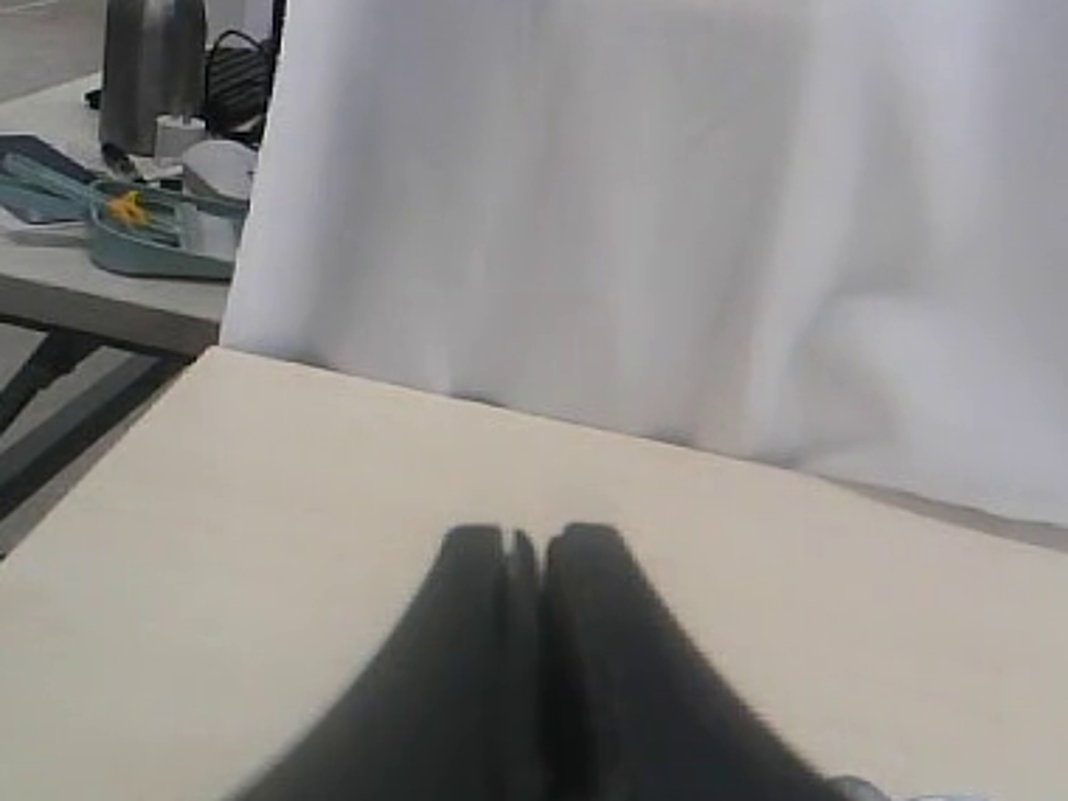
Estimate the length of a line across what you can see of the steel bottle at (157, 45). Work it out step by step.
Real size ≈ 8.4 cm
Endpoints: (104, 42), (207, 49)
Apparent size = √((207 − 104)² + (49 − 42)²) = 103 px
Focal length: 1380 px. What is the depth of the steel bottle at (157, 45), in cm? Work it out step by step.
Depth = focal length × real size / apparent size = 1380 × 8.4 / 103 = 112.5 cm
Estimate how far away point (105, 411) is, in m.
1.341
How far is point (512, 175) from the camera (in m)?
0.717
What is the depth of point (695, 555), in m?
0.620
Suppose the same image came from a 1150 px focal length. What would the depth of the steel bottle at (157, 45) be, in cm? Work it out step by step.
Depth = focal length × real size / apparent size = 1150 × 8.4 / 103 = 93.8 cm
